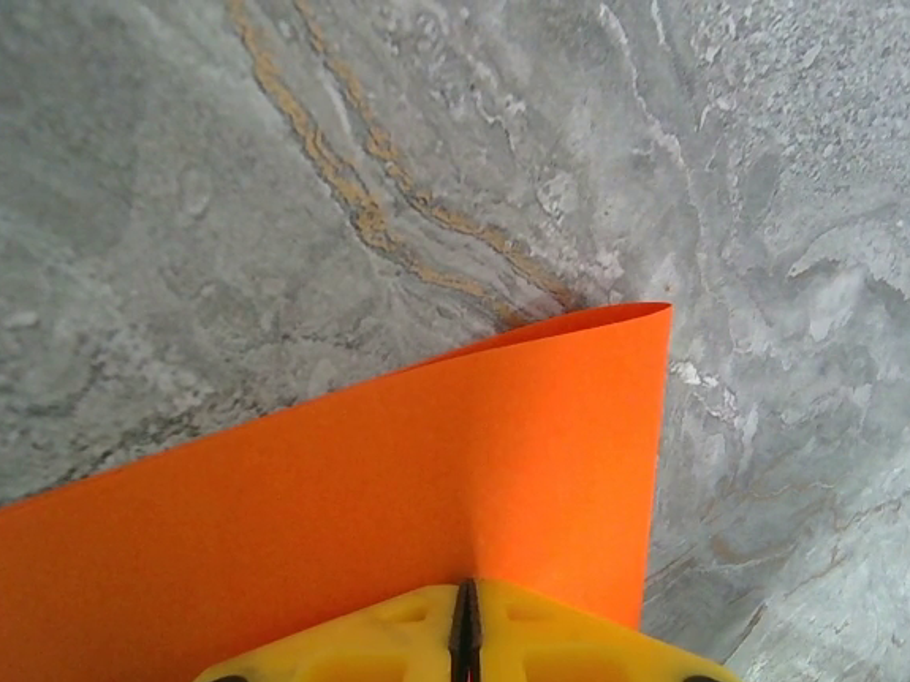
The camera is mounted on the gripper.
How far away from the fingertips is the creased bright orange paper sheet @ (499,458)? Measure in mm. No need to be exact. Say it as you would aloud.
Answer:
twenty-six millimetres
